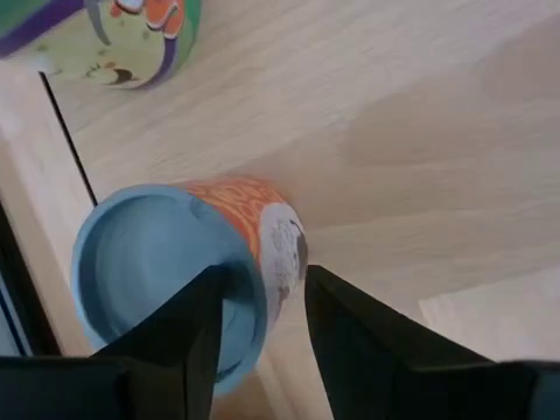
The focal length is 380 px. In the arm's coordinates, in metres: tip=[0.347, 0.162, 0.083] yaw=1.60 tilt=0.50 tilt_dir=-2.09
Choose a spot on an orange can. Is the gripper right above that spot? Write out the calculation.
Orange can: pixel (200, 263)
Where the gripper would land: (262, 280)
Offset right in the picture ≈ -0.016 m
Offset up in the picture ≈ 0.005 m
Picture right, in the arm's axes = (cos(yaw), sin(yaw)) = (cos(1.60), sin(1.60)) = (-0.029, 1.000)
Picture up, in the arm's axes = (-sin(yaw), cos(yaw)) = (-1.000, -0.029)
Move = offset right × picture right + offset up × picture up = -0.016 × (-0.029, 1.000) + 0.005 × (-1.000, -0.029) = (-0.005, -0.016) m
Goal = tip + move = (0.347, 0.162) + (-0.005, -0.016) = (0.342, 0.146) m
Distance to move = √((-0.005)² + (-0.016)²) = 0.017 m
Lined up (within 0.02 m)? 0.017 < 0.02, so yes
